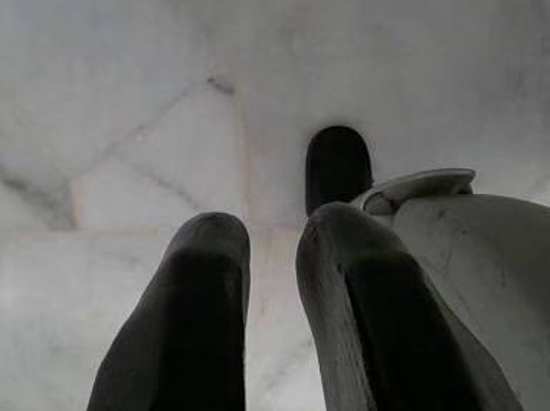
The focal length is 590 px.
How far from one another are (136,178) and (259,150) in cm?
14.4

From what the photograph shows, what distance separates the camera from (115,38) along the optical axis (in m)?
0.634

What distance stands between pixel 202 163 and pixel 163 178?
0.048 metres

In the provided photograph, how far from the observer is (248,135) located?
0.644m

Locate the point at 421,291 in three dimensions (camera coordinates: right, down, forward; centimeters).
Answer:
(1.7, 1.0, 7.2)

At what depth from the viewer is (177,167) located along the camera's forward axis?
64.9cm

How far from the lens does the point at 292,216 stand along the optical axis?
65.4 centimetres

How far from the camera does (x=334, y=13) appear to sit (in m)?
0.631

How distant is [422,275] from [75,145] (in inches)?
24.68

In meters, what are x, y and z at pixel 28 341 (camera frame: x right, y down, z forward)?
(-0.293, 0.161, 0.673)

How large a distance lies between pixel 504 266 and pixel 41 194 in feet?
1.927

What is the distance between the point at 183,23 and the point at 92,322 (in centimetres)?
35.8

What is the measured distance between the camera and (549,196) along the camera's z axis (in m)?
0.655

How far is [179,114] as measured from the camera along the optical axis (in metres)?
0.643

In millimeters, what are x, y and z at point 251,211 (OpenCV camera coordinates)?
(-28, 7, 654)

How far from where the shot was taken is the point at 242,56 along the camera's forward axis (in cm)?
63.5

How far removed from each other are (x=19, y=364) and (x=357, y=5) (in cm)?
56.8

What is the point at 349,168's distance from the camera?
0.633 metres
